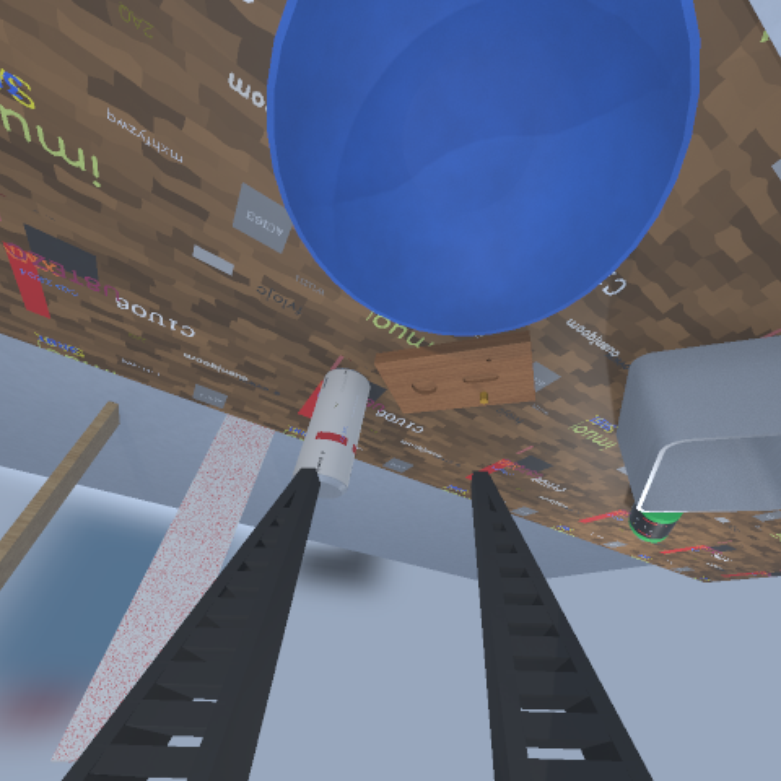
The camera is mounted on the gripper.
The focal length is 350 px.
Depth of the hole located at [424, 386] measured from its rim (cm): 0.5 centimeters
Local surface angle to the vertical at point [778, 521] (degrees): 90 deg
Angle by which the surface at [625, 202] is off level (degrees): 66 deg
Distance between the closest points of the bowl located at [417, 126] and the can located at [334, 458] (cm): 14.6 centimeters
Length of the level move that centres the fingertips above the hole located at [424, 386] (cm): 20.4 centimeters
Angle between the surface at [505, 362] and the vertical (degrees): 90 deg
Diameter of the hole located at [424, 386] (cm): 2.8 centimeters
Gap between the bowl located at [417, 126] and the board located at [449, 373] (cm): 8.1 centimeters
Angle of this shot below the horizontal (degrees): 37 deg
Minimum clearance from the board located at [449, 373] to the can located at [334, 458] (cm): 2.5 centimeters
